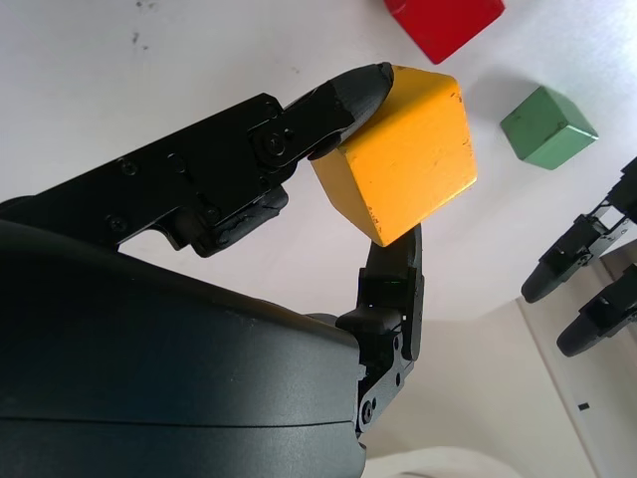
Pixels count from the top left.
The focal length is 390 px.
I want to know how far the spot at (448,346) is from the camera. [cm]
Approx. 89.1 centimeters.
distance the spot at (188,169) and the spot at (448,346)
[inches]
Approx. 35.6 inches.
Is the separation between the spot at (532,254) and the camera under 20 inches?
Nope.
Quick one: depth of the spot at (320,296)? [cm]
Approx. 59.4 centimeters.
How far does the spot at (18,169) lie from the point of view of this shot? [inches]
Approx. 11.7 inches.
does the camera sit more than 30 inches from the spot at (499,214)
Nope.
